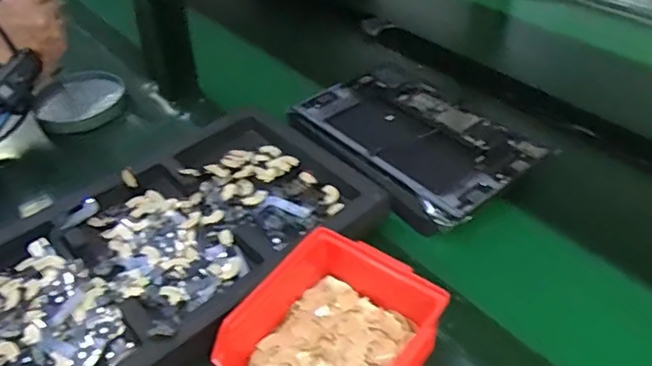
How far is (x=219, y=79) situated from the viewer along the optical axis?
3.695 ft

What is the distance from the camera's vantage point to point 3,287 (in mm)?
481

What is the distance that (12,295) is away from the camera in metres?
0.477

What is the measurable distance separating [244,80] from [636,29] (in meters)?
0.764

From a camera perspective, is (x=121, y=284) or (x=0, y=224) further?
(x=0, y=224)

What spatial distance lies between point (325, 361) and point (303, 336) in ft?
0.094

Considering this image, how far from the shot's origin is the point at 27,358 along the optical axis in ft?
1.417

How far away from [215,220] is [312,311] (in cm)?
14.3

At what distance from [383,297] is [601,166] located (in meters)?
0.372

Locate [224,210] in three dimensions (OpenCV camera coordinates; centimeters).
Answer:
(-9.9, 2.7, 54.5)

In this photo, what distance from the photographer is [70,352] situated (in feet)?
1.425

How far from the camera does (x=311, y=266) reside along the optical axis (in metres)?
0.471

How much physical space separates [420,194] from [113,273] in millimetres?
296

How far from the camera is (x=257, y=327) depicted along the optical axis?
427 millimetres

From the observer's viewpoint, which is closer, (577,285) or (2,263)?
(2,263)

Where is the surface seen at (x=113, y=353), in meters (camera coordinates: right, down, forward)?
(-0.168, 0.135, 0.443)

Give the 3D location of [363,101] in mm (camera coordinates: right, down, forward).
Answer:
(46, -100, 683)

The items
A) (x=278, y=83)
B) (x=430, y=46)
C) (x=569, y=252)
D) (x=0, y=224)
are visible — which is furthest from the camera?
(x=278, y=83)

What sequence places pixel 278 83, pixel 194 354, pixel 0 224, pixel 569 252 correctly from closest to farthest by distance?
pixel 194 354
pixel 0 224
pixel 569 252
pixel 278 83

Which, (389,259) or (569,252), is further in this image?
(569,252)

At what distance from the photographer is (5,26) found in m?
0.687

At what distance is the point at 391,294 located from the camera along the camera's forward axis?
18.26 inches

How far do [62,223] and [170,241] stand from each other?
10.3cm
